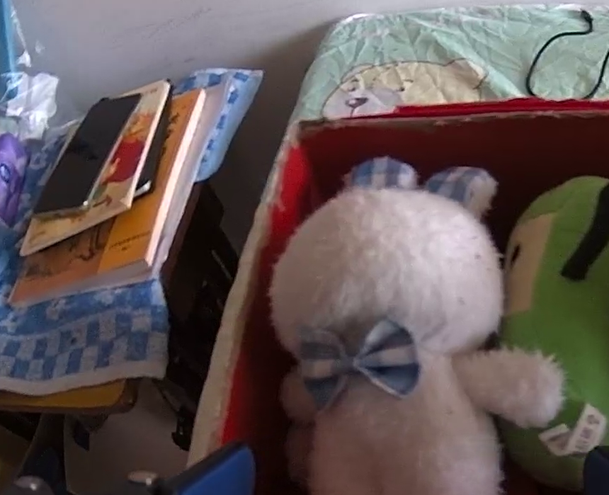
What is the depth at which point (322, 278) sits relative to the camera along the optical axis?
0.505ft

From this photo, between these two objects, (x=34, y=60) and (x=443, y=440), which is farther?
(x=34, y=60)

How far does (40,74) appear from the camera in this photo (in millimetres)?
661

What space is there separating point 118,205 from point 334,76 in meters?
0.244

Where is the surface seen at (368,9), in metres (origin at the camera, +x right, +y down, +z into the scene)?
(0.064, -0.293, 0.598)

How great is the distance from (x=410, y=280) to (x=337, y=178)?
126mm

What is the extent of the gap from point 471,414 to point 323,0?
1.896 ft

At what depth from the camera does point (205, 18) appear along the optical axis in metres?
0.640

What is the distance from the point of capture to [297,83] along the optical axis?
2.304 ft

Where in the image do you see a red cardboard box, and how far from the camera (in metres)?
(258, 276), 0.202 metres

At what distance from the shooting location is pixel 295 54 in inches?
26.16

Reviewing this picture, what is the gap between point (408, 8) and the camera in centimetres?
58.5

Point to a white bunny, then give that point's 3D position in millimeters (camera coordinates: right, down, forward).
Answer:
(400, 304), at (27, 16, 147)

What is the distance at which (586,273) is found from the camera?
162mm

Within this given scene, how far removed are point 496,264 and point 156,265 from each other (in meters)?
0.321

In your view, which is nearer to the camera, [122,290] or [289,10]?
[122,290]

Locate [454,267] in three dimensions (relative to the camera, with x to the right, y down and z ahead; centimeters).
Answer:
(4.3, 0.5, 14.8)

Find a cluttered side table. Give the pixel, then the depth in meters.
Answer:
(18, 375), 0.406 meters

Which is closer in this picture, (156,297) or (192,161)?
(156,297)

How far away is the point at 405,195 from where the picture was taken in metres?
0.163

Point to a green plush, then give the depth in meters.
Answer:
(577, 311), 0.157 meters
